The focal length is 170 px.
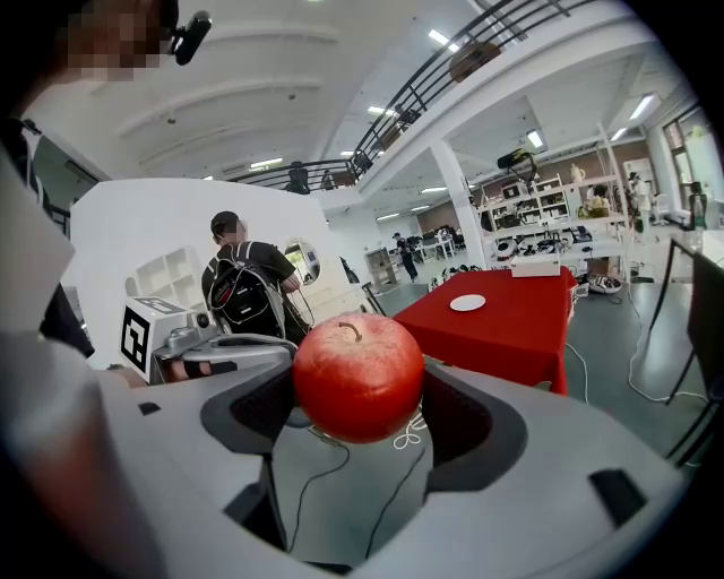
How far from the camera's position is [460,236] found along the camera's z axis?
253.82 inches

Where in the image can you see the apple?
(359, 377)

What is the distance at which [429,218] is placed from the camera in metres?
6.696

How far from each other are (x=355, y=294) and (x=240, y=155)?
673.3 cm

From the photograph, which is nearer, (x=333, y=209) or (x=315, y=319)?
(x=315, y=319)

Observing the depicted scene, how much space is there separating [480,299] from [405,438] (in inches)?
35.38

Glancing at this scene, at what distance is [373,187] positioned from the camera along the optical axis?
369.9 centimetres

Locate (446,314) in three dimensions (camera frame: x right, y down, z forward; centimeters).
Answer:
(37.4, 13.2, 68.7)

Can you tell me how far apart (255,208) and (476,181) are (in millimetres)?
3041

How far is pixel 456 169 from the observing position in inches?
81.88

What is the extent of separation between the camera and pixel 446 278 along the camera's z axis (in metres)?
2.479

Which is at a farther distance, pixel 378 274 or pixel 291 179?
pixel 378 274

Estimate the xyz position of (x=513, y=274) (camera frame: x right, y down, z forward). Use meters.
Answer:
(0.796, -0.054, 0.713)

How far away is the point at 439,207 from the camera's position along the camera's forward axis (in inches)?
253.88

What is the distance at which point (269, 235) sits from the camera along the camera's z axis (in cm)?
190.3

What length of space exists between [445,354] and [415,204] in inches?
275.23

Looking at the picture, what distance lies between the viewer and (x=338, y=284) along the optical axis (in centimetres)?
232.1
